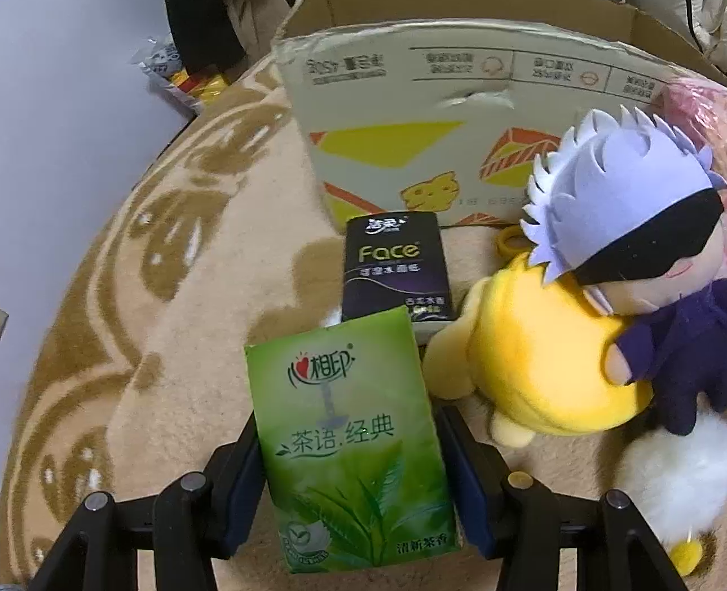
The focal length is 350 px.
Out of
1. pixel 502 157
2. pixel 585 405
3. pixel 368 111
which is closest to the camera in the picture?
pixel 585 405

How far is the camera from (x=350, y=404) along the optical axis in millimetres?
88

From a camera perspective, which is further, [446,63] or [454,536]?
[446,63]

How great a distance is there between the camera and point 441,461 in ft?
0.27

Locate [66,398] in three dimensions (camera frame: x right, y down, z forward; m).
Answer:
(-0.213, 0.068, 0.173)

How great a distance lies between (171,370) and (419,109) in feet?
0.55

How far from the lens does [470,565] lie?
0.10 m

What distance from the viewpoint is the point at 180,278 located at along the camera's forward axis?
0.21 meters

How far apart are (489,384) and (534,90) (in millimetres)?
111

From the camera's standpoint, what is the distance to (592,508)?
0.06 meters

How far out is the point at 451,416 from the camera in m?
0.09

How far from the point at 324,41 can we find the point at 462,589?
0.20m

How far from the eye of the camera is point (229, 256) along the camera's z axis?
19.3 centimetres

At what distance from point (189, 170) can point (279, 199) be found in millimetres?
123

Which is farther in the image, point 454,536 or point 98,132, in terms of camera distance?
point 98,132

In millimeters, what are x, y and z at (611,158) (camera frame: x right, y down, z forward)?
(75, -43, 80)

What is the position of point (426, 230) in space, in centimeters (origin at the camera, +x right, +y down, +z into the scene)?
(2.9, -3.0, 15.9)

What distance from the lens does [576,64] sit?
88 millimetres

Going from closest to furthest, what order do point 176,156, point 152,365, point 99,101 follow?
1. point 152,365
2. point 176,156
3. point 99,101

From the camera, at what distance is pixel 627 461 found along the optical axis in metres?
0.10

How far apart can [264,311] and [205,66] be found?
1.05 m

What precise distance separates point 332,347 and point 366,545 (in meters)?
0.06
